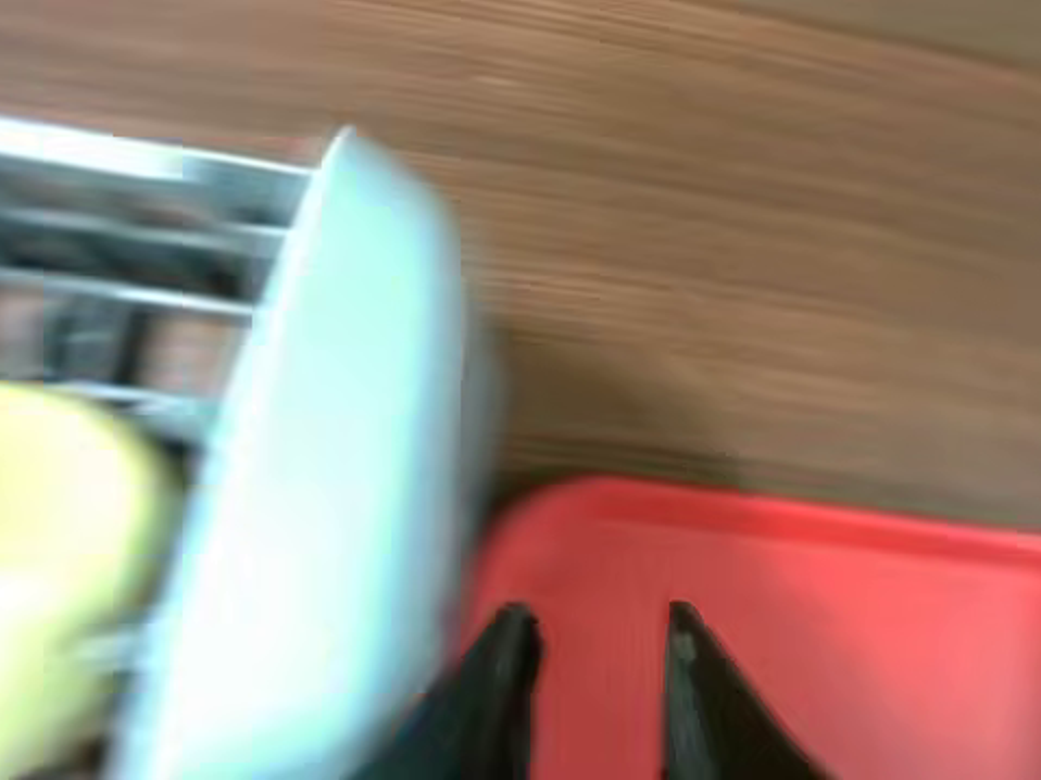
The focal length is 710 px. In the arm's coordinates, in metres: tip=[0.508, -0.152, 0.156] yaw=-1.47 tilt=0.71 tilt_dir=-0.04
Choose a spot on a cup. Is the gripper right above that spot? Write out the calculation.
Cup: at (11, 539)
Going straight down, the gripper lands at: (541, 595)
Offset right in the image ≈ -0.109 m
Offset up in the image ≈ 0.014 m
Image right, in the arm's axes = (cos(yaw), sin(yaw)) = (cos(-1.47), sin(-1.47)) = (0.101, -0.995)
Image up, in the arm's axes = (-sin(yaw), cos(yaw)) = (0.995, 0.101)
Move = offset right × image right + offset up × image up = -0.109 × (0.101, -0.995) + 0.014 × (0.995, 0.101) = (0.003, 0.110) m
New position = tip + move = (0.508, -0.152) + (0.003, 0.110) = (0.511, -0.042) m
Length of the move = √(0.003² + 0.110²) = 0.110 m
Lined up (within 0.02 m)? 0.110 ≥ 0.02, so no
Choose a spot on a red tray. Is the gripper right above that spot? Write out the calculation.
Red tray: at (883, 648)
Going straight down, the gripper lands at: (541, 595)
Offset right in the image ≈ 0.127 m
Offset up in the image ≈ -0.019 m
Image right, in the arm's axes = (cos(yaw), sin(yaw)) = (cos(-1.47), sin(-1.47)) = (0.101, -0.995)
Image up, in the arm's axes = (-sin(yaw), cos(yaw)) = (0.995, 0.101)
Move = offset right × image right + offset up × image up = 0.127 × (0.101, -0.995) + (-0.019) × (0.995, 0.101) = (-0.006, -0.128) m
New position = tip + move = (0.508, -0.152) + (-0.006, -0.128) = (0.502, -0.280) m
Length of the move = √((-0.006)² + (-0.128)²) = 0.128 m
Lined up (within 0.02 m)? 0.128 ≥ 0.02, so no
